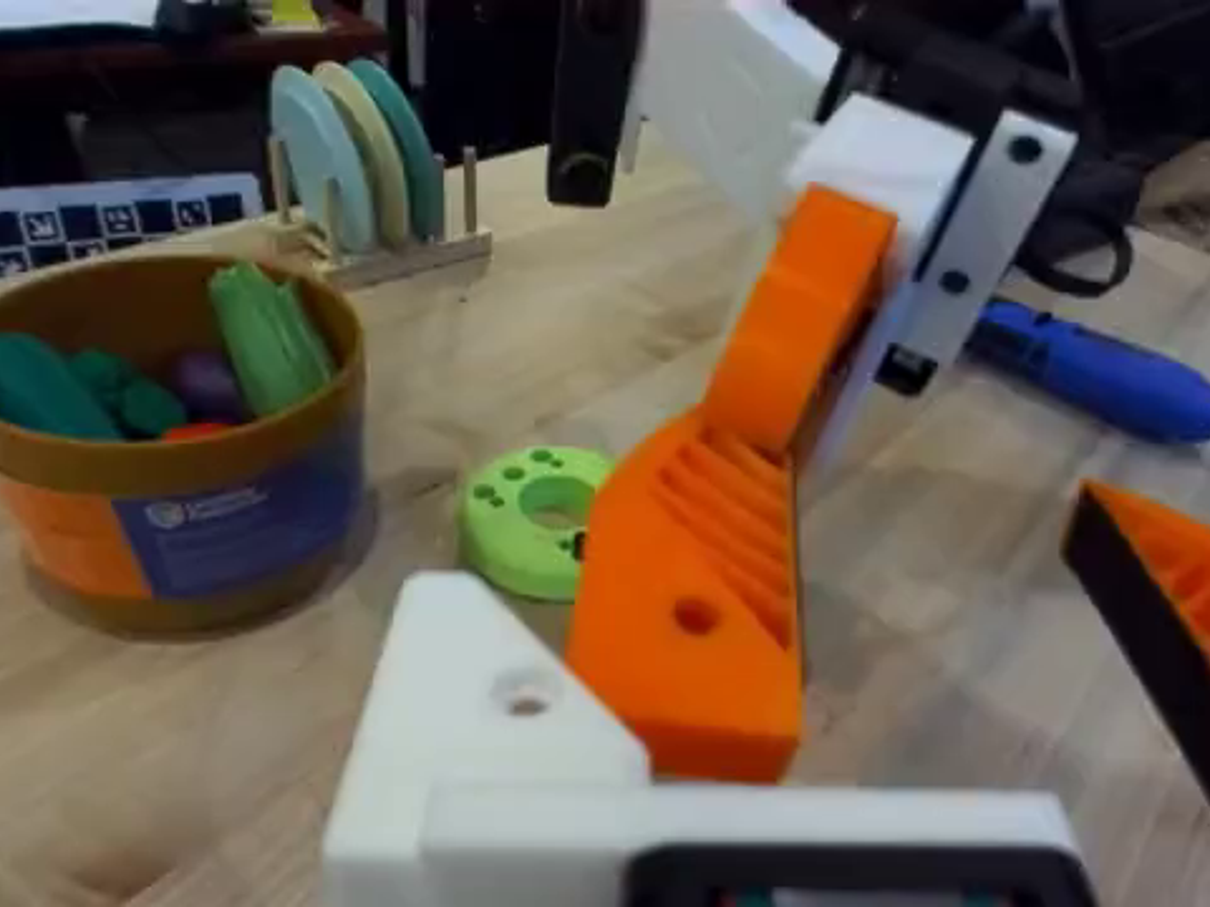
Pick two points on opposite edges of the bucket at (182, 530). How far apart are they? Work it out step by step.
Real span ≈ 15.5 cm
Opposite edges: (152, 258), (152, 633)
Apparent span = 633 − 258 = 375 px
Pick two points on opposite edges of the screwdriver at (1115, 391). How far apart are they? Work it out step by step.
Real span ≈ 4.5 cm
Opposite edges: (1104, 419), (1133, 347)
Apparent span = √((1133 − 1104)² + (419 − 347)²) = 78 px
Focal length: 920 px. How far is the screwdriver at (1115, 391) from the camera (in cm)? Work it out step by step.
Distance from the camera = focal length × real span ÷ apparent span = 920 × 4.5 ÷ 78 = 53.1 cm
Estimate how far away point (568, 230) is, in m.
0.699
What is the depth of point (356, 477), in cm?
36.2
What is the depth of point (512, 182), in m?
0.762
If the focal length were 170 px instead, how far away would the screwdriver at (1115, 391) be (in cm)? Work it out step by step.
Distance from the camera = focal length × real span ÷ apparent span = 170 × 4.5 ÷ 78 = 9.8 cm
